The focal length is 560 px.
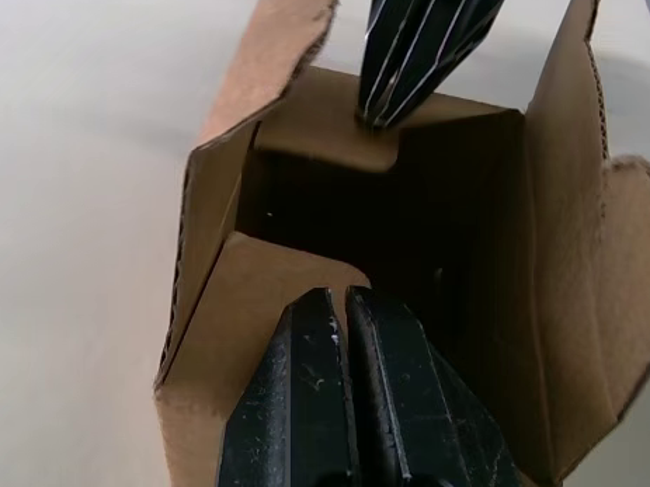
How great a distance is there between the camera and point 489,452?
0.062 m

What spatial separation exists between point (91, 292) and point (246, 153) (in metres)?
0.069

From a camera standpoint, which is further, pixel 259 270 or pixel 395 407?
pixel 259 270

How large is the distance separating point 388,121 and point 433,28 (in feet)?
0.071

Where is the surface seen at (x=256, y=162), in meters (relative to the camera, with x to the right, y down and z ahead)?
(-0.018, -0.021, 0.141)

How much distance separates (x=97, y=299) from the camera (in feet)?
0.518

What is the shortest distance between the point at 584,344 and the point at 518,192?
0.186 feet

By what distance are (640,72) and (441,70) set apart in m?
0.242

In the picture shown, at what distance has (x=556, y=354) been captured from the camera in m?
0.085

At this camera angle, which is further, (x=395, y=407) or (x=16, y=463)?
(x=16, y=463)

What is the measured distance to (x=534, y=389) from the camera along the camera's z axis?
91 millimetres

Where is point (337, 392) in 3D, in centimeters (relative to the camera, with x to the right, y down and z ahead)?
(0.1, 1.7, 6.5)

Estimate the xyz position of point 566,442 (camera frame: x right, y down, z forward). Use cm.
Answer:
(3.4, 2.8, 7.9)

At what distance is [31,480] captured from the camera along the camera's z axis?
4.81 inches

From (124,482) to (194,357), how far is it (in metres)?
0.055

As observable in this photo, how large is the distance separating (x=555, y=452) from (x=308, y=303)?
4.2 cm

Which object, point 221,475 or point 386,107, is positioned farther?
point 386,107

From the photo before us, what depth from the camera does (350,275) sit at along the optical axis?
10.9 centimetres

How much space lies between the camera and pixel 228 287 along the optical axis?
102 mm

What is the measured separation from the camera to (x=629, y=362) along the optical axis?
0.229 feet

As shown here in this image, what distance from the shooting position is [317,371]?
0.221 ft
